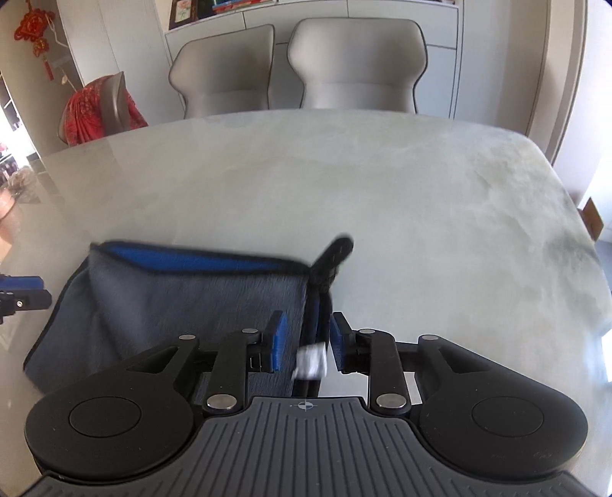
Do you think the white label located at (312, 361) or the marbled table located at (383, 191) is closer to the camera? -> white label
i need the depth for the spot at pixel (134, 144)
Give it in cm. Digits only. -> 47.5
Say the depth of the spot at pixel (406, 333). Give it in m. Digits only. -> 0.191
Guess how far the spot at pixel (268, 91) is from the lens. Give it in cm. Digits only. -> 89.1
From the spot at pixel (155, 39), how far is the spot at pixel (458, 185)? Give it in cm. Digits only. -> 147.5
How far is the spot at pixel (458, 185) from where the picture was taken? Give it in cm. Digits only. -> 28.6
